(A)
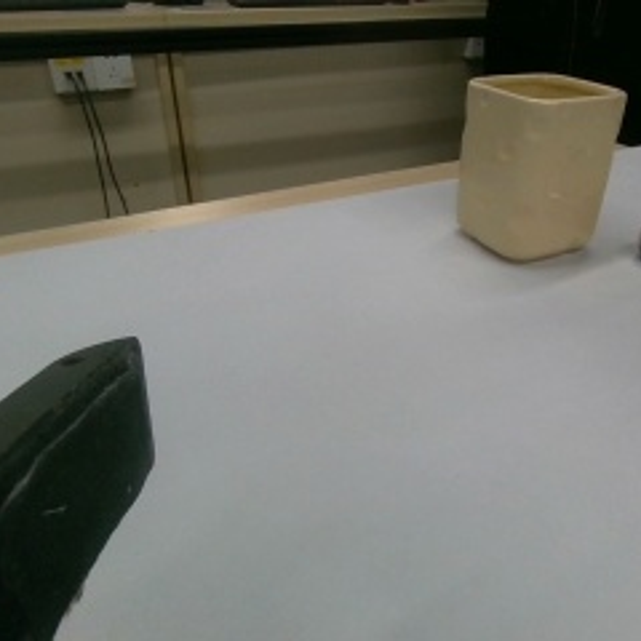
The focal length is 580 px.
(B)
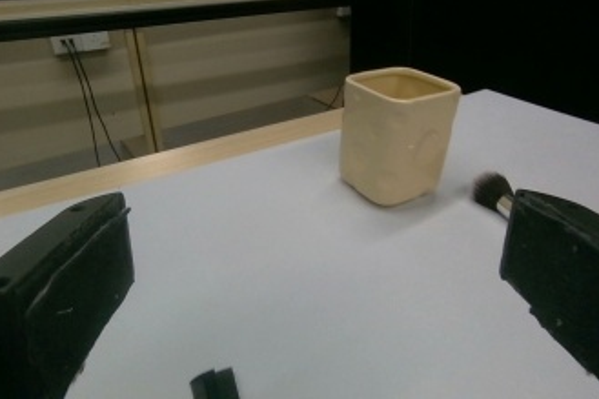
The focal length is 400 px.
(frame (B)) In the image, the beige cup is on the right.
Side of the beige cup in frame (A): right.
